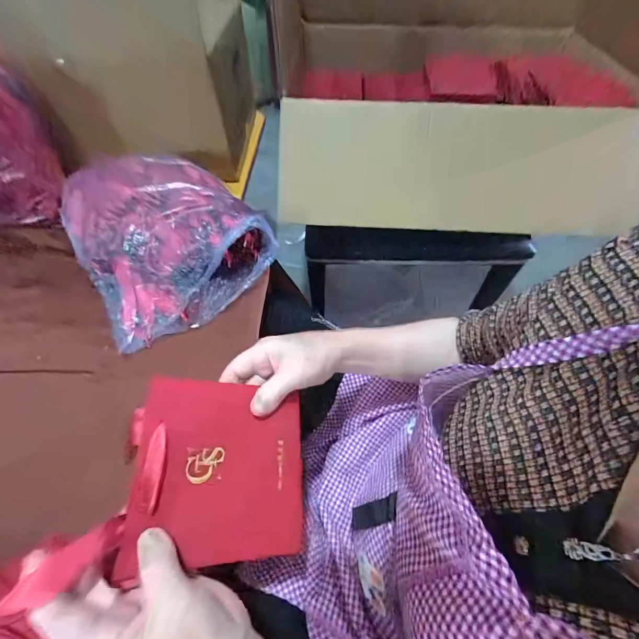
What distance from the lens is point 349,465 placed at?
436mm

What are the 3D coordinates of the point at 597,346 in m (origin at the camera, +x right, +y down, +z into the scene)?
(0.170, 0.017, 0.192)

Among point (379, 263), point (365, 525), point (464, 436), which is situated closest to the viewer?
point (464, 436)

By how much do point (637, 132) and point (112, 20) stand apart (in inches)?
36.42

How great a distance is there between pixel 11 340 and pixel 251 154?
99.2 centimetres

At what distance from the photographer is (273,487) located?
298mm

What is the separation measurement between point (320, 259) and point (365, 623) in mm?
567

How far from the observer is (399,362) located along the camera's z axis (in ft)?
1.204

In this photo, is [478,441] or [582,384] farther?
[478,441]

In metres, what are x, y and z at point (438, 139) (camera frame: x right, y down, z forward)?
(0.202, -0.304, 0.530)

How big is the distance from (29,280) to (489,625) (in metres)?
0.710

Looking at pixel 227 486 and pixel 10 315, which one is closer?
pixel 227 486

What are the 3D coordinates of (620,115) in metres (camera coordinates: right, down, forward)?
(0.483, -0.328, 0.504)

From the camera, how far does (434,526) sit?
23.6cm

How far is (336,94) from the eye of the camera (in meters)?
1.042

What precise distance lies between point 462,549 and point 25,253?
74.4 cm

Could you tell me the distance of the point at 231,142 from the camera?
3.690ft

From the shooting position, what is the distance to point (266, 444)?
31.2 cm

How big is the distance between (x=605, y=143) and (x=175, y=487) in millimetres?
831

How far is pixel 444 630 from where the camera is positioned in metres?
0.198

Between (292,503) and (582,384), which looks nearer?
(582,384)

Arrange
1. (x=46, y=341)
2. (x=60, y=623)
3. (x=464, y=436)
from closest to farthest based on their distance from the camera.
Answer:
(x=60, y=623) < (x=464, y=436) < (x=46, y=341)

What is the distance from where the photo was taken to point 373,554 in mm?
342
